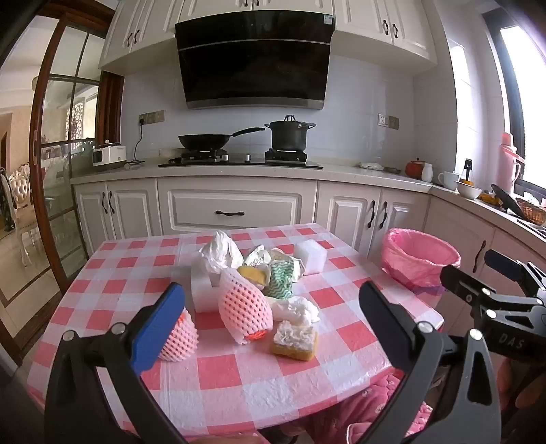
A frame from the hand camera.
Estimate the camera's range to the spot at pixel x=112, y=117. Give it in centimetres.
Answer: 121.2 cm.
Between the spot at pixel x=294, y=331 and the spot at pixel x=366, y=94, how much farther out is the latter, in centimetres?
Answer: 86.5 cm.
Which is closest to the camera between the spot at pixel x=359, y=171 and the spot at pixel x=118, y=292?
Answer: The spot at pixel x=118, y=292.
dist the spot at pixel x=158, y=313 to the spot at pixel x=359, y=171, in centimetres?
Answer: 96.8 cm.
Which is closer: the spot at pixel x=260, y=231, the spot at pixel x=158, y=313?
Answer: The spot at pixel x=158, y=313.
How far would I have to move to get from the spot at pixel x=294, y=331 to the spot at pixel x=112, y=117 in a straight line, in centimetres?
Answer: 196.5 cm.
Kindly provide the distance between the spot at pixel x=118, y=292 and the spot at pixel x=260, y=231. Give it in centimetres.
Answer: 48.1 cm.
